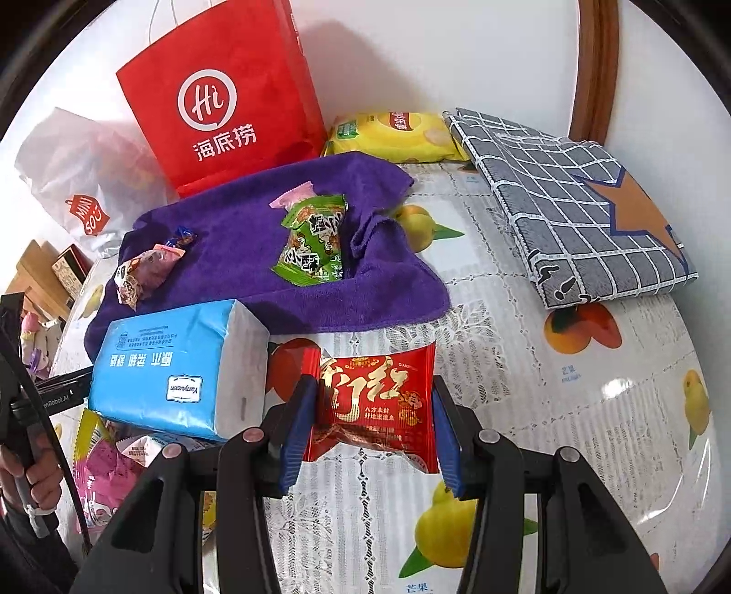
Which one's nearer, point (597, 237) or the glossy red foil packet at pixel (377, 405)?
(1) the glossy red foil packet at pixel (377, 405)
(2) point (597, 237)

(1) the glossy red foil packet at pixel (377, 405)

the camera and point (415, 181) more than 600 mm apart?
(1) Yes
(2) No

(2) No

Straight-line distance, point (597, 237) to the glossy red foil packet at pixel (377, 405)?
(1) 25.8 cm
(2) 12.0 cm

(1) 25.8 cm

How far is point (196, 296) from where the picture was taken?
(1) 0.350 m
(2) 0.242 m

(2) 0.242 m

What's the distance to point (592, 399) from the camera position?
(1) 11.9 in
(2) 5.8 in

(2) 5.8 in

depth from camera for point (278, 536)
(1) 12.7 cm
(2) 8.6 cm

(1) 12.7 cm

